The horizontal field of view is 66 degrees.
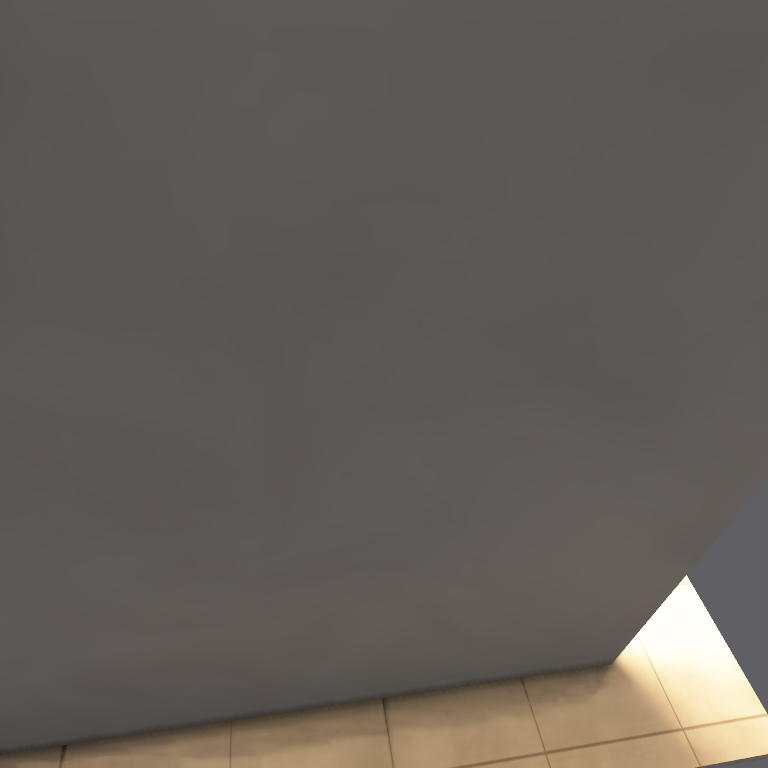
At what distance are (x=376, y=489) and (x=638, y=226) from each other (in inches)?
19.10

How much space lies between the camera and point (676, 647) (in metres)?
1.600

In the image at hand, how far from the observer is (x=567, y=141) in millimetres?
542

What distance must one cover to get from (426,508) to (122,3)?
0.721m

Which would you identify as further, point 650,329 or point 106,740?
point 106,740

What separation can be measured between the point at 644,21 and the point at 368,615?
1.009 metres

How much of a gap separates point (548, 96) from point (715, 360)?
0.461m

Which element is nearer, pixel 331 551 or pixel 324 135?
pixel 324 135

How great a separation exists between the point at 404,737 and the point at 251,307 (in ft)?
3.958

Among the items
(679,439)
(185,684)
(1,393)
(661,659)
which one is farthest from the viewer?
(661,659)

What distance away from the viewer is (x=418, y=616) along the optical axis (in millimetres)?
1165

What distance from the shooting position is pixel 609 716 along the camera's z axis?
1455mm

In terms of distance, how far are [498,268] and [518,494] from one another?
1.417 ft

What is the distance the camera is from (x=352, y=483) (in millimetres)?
838

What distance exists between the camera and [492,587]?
113.2 cm

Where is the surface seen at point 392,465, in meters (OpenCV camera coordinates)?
(0.012, 0.114, 0.825)

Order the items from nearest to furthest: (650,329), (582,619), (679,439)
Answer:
(650,329), (679,439), (582,619)

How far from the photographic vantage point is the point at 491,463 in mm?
860

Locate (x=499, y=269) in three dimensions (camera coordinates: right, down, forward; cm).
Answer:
(12.3, -12.2, 62.7)

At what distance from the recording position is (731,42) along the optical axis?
1.658 feet

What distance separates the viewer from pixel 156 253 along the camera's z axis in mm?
550

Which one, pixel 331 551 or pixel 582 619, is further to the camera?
pixel 582 619

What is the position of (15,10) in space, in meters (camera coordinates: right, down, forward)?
(-0.256, -0.259, 0.410)
